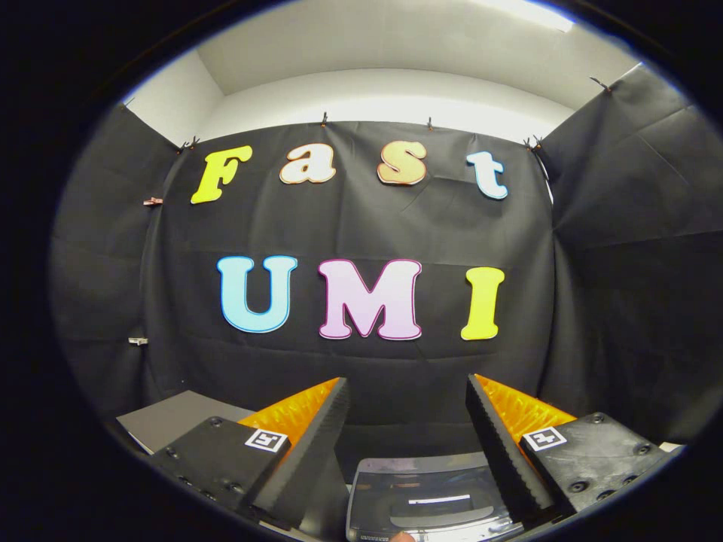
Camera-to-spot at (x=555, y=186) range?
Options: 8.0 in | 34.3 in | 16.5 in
34.3 in

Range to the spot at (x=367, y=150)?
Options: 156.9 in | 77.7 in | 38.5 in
38.5 in

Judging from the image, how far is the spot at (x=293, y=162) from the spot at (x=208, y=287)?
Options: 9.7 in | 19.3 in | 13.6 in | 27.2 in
27.2 in

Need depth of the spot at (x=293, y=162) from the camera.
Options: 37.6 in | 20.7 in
37.6 in

